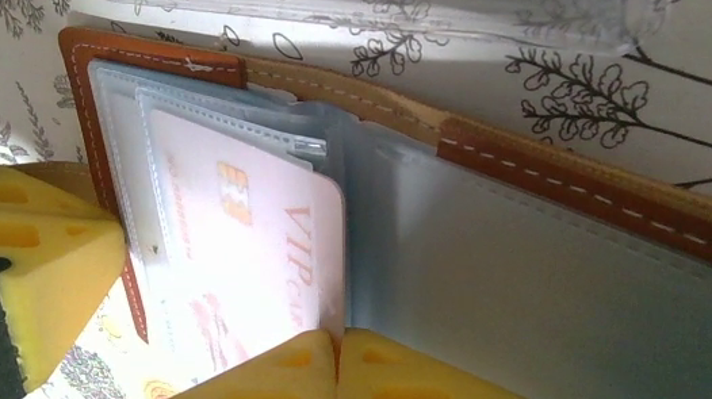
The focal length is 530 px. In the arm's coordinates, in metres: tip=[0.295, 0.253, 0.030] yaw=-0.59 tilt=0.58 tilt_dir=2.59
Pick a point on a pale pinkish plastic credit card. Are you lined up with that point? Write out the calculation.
Pale pinkish plastic credit card: at (251, 237)
Going straight down, the gripper lands at: (378, 303)
Gap right in the picture ≈ -0.024 m
Gap up in the picture ≈ 0.013 m
Picture right, in the arm's axes = (cos(yaw), sin(yaw)) = (cos(-0.59), sin(-0.59)) = (0.831, -0.556)
Picture up, in the arm's axes = (-sin(yaw), cos(yaw)) = (0.556, 0.831)
Move = gap right × picture right + gap up × picture up = -0.024 × (0.831, -0.556) + 0.013 × (0.556, 0.831) = (-0.013, 0.024) m
Goal = tip + move = (0.295, 0.253) + (-0.013, 0.024) = (0.282, 0.277) m
Length of the move = √((-0.013)² + 0.024²) = 0.027 m
Lined up (within 0.02 m)? 0.027 ≥ 0.02, so no
